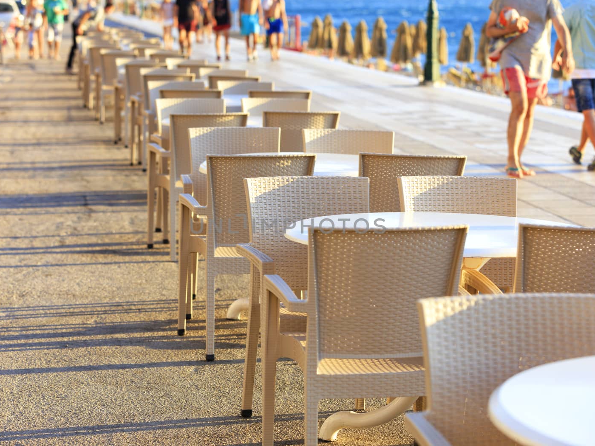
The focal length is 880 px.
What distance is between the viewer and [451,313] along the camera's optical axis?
6.72 ft

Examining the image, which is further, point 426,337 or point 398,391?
point 398,391

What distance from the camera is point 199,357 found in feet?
14.3

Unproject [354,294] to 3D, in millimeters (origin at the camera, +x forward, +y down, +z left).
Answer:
(2795, 227, -181)

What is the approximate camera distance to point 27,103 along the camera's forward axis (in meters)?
15.3

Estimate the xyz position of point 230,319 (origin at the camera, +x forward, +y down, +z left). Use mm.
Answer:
(4948, 542, 376)

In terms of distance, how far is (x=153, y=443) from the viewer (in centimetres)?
340

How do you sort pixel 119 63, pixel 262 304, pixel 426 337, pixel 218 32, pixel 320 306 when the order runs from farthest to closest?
pixel 218 32 → pixel 119 63 → pixel 262 304 → pixel 320 306 → pixel 426 337

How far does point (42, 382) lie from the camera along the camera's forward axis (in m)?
3.98

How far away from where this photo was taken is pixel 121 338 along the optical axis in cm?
458

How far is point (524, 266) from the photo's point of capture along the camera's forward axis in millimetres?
2914

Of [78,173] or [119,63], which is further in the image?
[119,63]

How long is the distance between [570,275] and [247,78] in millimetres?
6230

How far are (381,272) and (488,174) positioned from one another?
5651mm

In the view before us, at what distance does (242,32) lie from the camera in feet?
67.0

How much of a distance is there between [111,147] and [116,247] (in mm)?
4793

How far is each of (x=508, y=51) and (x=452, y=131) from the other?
3.01 metres

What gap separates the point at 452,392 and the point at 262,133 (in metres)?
3.38

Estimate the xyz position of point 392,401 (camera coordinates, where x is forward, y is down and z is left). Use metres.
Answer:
(3.47, 0.70, -0.37)

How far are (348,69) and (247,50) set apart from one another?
2756 millimetres

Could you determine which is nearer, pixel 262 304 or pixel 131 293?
pixel 262 304

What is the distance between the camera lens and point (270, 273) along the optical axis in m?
3.48

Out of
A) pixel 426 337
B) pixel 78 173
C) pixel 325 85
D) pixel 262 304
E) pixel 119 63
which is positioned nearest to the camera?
pixel 426 337
